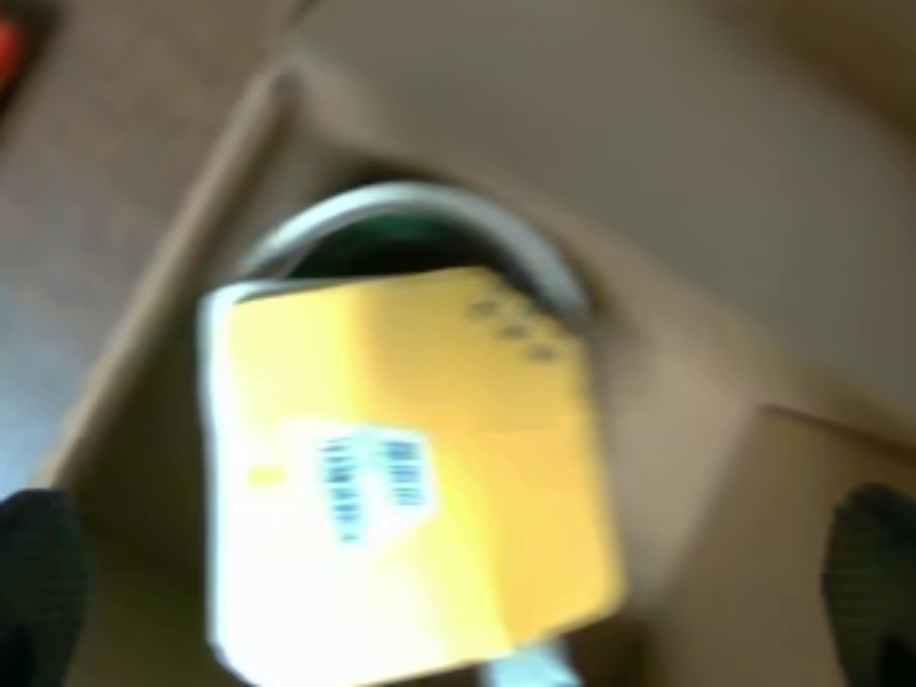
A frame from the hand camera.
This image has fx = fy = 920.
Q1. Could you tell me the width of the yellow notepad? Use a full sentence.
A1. Edge to edge, the yellow notepad spans 3.4 in.

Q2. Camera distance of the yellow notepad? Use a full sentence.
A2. The yellow notepad appears at a camera distance of 7.5 in.

